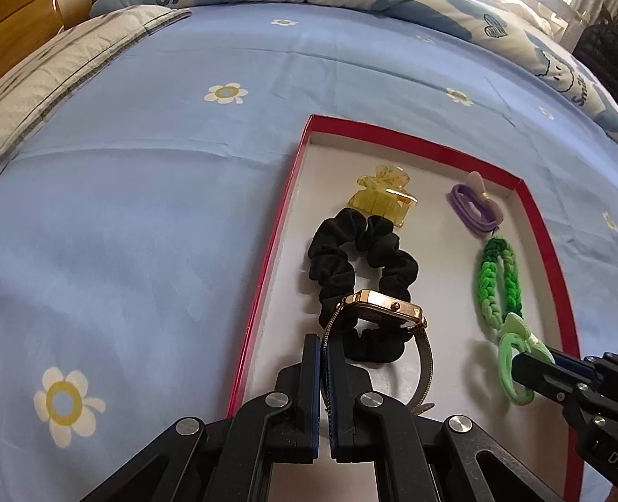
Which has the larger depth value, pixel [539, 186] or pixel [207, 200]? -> pixel [539, 186]
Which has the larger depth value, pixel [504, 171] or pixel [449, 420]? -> pixel [504, 171]
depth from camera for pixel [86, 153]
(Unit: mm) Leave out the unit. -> 203
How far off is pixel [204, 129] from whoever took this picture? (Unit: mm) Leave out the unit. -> 228
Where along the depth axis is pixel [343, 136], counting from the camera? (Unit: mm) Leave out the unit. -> 228
